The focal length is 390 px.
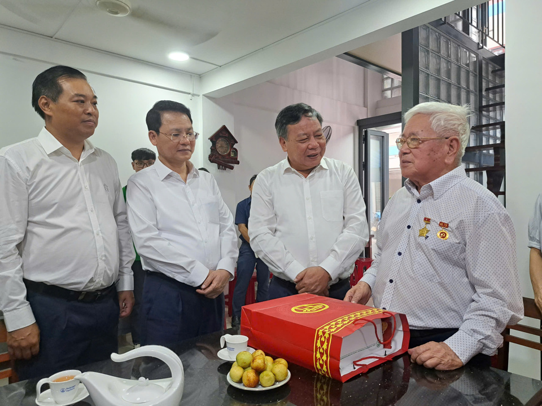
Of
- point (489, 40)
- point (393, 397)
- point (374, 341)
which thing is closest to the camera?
point (393, 397)

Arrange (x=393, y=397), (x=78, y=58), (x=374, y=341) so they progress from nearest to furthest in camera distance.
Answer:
(x=393, y=397), (x=374, y=341), (x=78, y=58)

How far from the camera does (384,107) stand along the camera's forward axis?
7418 mm

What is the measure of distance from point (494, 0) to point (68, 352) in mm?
6174

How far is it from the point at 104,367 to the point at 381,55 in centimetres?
539

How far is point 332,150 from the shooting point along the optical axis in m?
6.61

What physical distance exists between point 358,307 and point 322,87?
583cm

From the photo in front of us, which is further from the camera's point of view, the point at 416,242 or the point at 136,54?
the point at 136,54

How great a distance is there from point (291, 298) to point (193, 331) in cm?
77

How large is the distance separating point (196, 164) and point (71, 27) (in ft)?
6.32

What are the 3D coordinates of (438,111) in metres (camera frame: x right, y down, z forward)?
(0.63, -0.34, 1.44)

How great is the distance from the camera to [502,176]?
158 inches

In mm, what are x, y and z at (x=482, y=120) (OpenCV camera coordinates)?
(2372, -922, 4320)

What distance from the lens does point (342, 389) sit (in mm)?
971

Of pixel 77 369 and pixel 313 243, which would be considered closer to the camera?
pixel 77 369

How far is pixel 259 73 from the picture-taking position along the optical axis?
4090 millimetres

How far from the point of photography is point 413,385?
3.26 ft

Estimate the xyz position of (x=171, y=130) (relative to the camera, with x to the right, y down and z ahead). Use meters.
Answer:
(-0.53, -0.39, 2.06)

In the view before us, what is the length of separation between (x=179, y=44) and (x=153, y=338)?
119 inches

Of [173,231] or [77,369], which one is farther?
[173,231]

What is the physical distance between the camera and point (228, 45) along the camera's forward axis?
3.91 m

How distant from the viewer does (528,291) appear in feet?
8.09

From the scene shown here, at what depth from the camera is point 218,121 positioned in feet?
16.3
